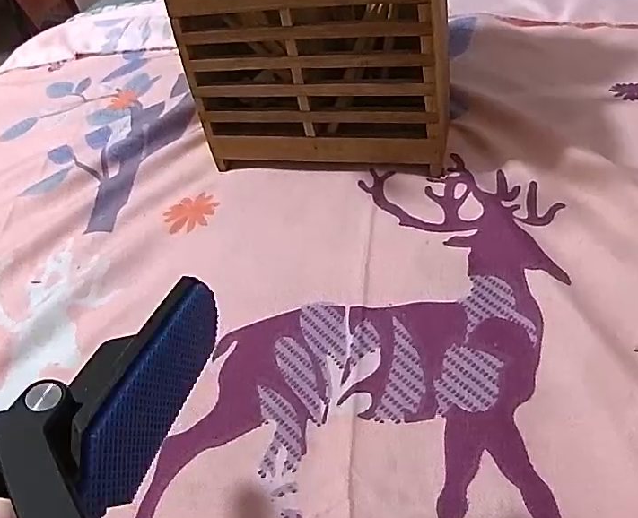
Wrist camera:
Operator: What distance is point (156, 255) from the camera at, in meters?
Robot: 0.292
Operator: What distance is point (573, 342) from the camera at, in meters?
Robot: 0.201
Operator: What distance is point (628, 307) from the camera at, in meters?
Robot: 0.202
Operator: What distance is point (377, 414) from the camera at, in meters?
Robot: 0.207
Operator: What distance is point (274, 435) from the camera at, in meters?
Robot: 0.212
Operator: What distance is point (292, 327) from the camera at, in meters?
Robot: 0.245
